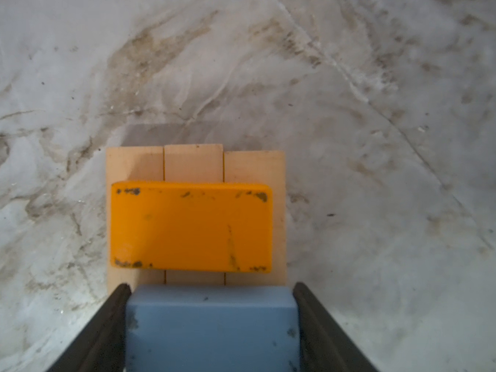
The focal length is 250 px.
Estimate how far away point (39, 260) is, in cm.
12.1
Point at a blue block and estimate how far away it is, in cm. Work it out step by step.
Location: (199, 331)
Endpoints: (127, 331), (299, 331)
Size in pixels = 299 - 127 = 172 px
Actual size ≈ 5.6 cm
Depth = focal length × actual size / size in pixels = 250 × 5.6 / 172 = 8.1 cm
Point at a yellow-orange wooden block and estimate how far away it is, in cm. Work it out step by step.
Location: (201, 227)
Endpoints: (110, 225), (271, 228)
Size in pixels = √((271 - 110)² + (228 - 225)²) = 161 px
Actual size ≈ 5.7 cm
Depth = focal length × actual size / size in pixels = 250 × 5.7 / 161 = 8.9 cm
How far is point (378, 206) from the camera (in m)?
0.11
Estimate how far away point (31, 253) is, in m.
0.12
